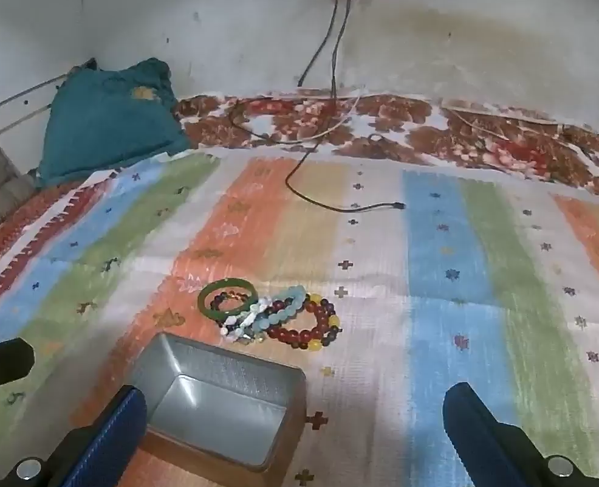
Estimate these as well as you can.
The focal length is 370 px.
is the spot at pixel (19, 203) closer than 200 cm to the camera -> yep
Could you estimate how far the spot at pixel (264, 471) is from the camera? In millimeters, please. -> around 212 mm
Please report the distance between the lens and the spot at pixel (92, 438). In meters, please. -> around 0.073 m
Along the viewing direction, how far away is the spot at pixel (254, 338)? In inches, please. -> around 15.5 in
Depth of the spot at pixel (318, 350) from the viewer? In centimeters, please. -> around 37.6 cm
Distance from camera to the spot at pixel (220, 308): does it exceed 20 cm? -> yep
